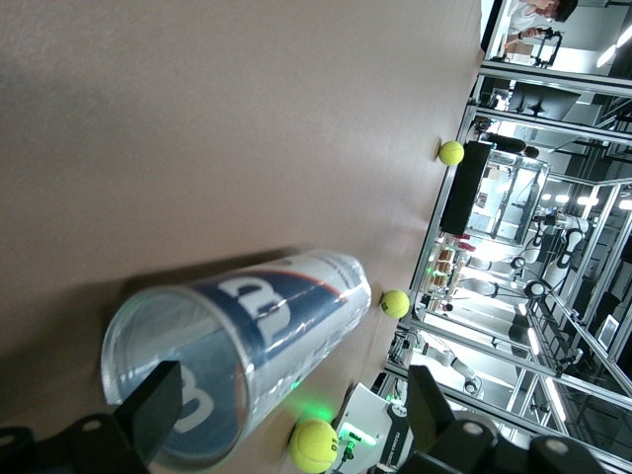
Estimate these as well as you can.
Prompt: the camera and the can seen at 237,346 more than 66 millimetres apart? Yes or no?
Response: Yes

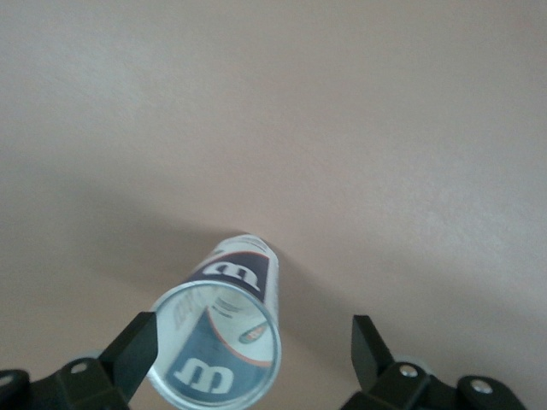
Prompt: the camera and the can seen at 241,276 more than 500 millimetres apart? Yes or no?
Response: No

